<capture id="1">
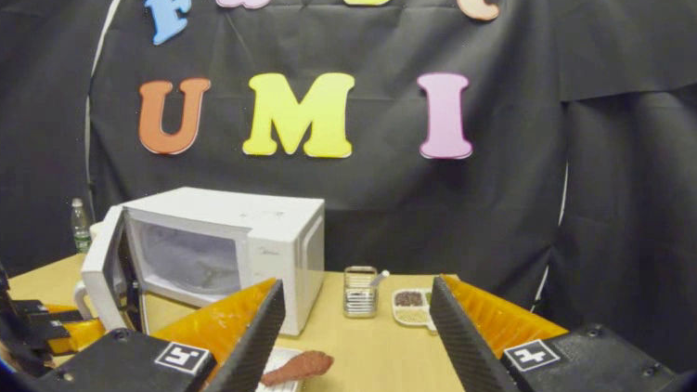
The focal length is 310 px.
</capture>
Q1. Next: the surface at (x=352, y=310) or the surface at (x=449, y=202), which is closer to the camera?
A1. surface at (x=352, y=310)

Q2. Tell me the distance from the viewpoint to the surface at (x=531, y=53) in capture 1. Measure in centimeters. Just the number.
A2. 80.4

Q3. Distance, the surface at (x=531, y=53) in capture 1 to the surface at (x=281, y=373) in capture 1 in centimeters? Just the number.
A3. 123.4

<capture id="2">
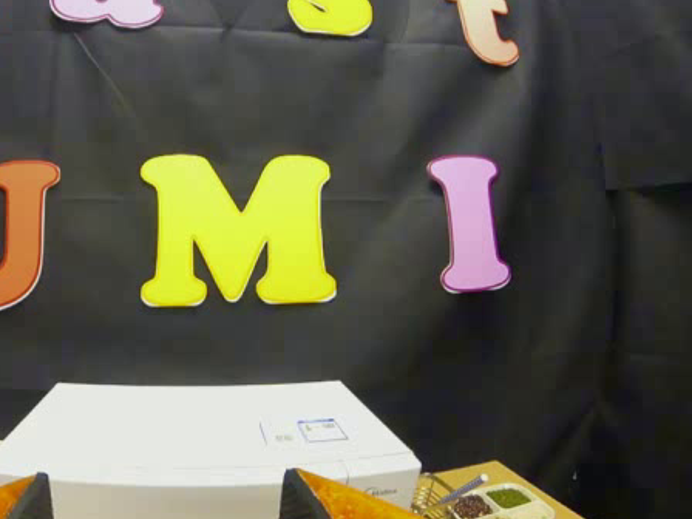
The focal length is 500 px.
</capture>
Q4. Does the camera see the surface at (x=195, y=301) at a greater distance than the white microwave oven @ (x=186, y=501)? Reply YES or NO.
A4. YES

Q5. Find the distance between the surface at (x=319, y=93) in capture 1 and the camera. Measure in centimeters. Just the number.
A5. 91.1

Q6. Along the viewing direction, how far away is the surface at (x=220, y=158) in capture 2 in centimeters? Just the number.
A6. 81.1

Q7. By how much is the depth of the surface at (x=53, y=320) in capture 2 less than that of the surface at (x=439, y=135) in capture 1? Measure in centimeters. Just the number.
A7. 21.0

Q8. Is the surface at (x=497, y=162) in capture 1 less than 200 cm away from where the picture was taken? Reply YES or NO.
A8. YES

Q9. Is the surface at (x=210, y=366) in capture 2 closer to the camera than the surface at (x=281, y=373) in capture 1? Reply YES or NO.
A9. NO

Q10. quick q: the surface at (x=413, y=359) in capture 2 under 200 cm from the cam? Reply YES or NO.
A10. YES

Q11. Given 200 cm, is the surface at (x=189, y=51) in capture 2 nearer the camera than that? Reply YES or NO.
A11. YES

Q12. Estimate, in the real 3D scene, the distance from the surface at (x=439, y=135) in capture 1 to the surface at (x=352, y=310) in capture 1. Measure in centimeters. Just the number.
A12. 64.7

